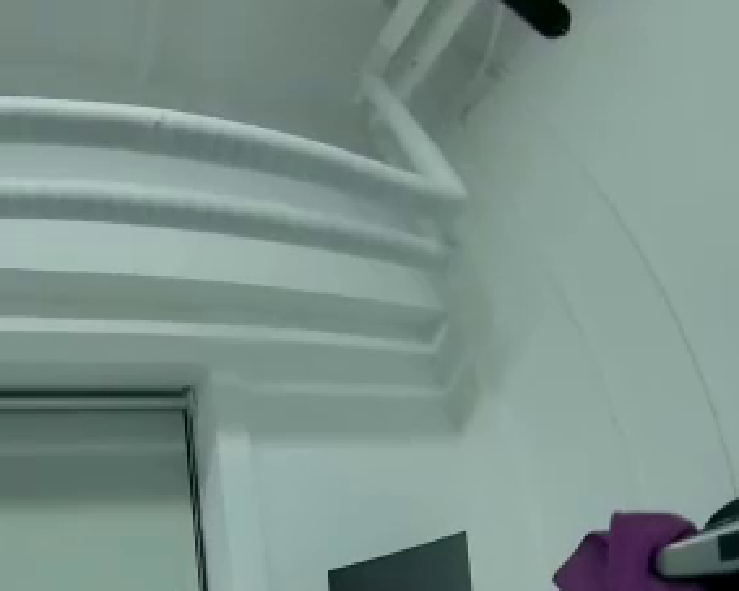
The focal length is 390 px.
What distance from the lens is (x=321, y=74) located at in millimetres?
2094

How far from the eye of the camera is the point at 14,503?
0.624 metres

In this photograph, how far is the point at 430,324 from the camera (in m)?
1.777

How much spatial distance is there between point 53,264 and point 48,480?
2.007 feet

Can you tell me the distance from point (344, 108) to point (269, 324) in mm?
1543

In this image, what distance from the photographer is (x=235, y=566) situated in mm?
755

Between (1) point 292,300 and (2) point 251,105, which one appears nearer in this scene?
(1) point 292,300

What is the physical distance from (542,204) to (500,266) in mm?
290

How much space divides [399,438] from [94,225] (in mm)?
1215

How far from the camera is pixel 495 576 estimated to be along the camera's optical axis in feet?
4.330

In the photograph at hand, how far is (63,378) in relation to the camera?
2.725 feet

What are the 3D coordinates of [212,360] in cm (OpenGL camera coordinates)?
(-43.9, -17.5, -105.4)

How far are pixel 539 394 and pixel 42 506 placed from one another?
166.9cm

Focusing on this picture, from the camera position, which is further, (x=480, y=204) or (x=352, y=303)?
(x=480, y=204)

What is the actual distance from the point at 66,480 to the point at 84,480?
53mm

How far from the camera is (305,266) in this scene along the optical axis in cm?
137.0

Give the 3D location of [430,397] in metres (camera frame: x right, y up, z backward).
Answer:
(0.253, -0.388, -1.602)

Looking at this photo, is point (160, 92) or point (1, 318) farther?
point (160, 92)

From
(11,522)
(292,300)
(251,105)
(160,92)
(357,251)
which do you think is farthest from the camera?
(251,105)

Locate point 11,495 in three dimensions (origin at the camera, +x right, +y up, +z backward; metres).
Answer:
(-0.901, -0.494, -0.630)

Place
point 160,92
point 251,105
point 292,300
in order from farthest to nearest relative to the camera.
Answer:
point 251,105
point 160,92
point 292,300

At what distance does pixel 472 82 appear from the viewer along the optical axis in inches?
79.25

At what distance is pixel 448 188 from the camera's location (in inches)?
46.60
